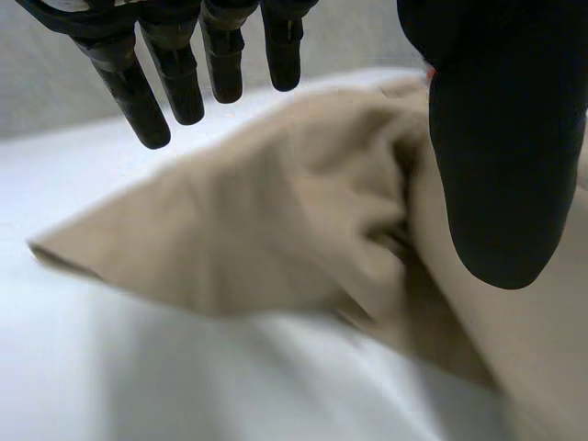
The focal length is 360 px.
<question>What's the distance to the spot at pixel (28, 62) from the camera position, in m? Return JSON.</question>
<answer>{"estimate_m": 0.589}</answer>
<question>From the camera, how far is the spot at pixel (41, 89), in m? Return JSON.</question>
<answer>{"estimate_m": 0.612}</answer>
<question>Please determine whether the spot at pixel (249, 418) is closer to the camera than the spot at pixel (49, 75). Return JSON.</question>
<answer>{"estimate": true}</answer>
